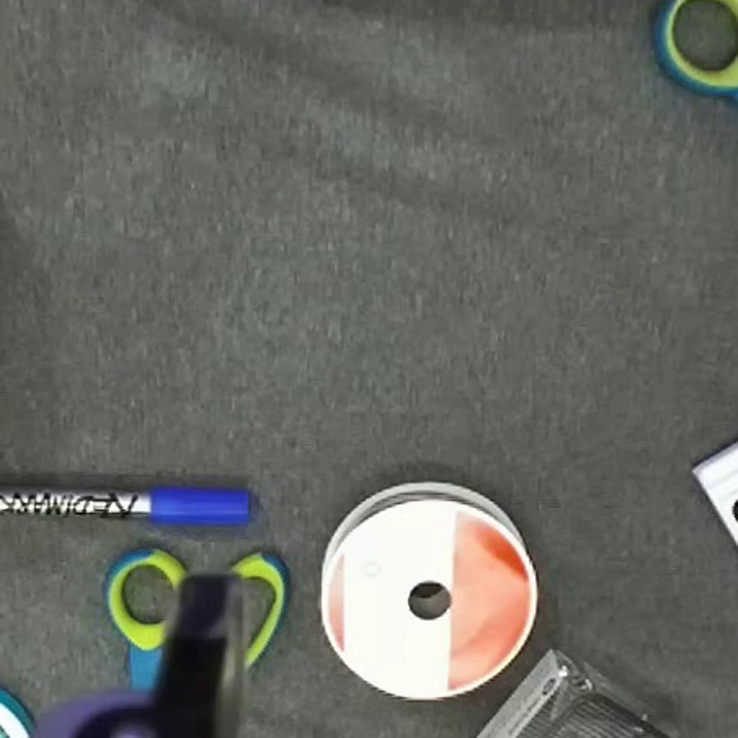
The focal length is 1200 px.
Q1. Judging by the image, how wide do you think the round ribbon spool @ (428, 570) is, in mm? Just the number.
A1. 101

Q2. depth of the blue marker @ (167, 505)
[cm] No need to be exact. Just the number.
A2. 55

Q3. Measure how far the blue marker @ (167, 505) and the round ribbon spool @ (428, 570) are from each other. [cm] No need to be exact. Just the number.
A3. 12

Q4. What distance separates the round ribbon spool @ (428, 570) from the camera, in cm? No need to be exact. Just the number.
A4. 56

